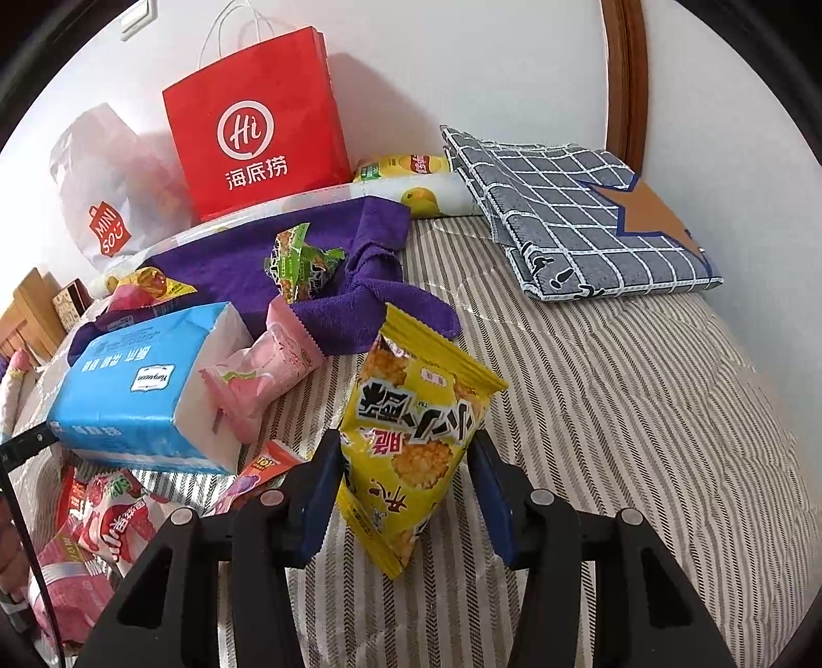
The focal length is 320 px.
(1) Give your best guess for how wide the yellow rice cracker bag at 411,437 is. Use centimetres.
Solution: That'd be about 4.1 cm.
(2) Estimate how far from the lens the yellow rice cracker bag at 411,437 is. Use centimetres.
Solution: Roughly 9.7 cm.
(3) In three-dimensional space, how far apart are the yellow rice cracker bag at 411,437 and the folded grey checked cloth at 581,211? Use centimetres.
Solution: About 30.0 cm, straight-line.
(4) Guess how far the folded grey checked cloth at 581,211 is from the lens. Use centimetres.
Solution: About 26.4 cm from the camera.
